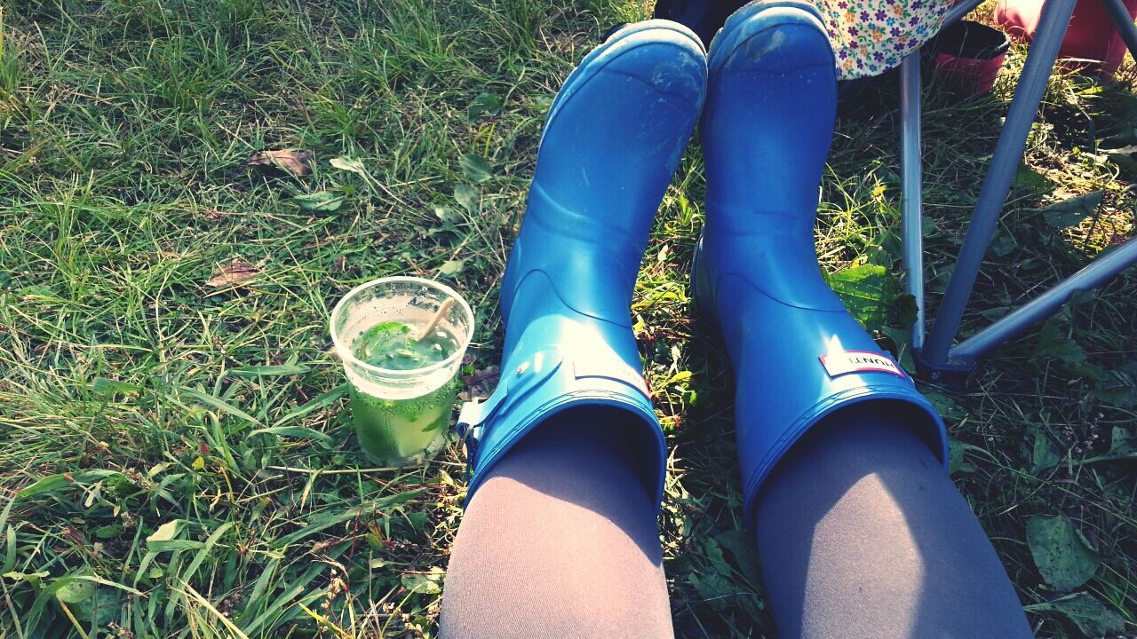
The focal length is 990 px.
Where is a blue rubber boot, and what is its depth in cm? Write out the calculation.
Pixel: (590, 246)
Edge pixels: (467, 501), (652, 20)
Apparent span = sqrt((652 - 467)**2 + (501 - 20)**2) = 515 px
Actual span ~ 34.8 cm
Depth = focal length * actual span / apparent span = 990 * 34.8 / 515 = 66.9 cm
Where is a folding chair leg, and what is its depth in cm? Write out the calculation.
Pixel: (912, 190)
Edge pixels: (910, 53), (917, 347)
Apparent span = sqrt((917 - 910)**2 + (347 - 53)**2) = 294 px
Actual span ~ 21.9 cm
Depth = focal length * actual span / apparent span = 990 * 21.9 / 294 = 73.7 cm
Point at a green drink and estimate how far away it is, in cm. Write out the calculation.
Pixel: (401, 364)
Edge pixels: (399, 464), (404, 278)
Apparent span = sqrt((404 - 399)**2 + (464 - 278)**2) = 186 px
Actual span ~ 11.5 cm
Depth = focal length * actual span / apparent span = 990 * 11.5 / 186 = 61.2 cm
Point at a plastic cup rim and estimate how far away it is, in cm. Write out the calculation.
Pixel: (398, 372)
Edge pixels: (332, 336), (473, 322)
Apparent span = sqrt((473 - 332)**2 + (336 - 322)**2) = 142 px
Actual span ~ 8.2 cm
Depth = focal length * actual span / apparent span = 990 * 8.2 / 142 = 57.2 cm
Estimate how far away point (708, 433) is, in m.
0.672
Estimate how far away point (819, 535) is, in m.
0.522
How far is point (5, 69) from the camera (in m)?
0.798
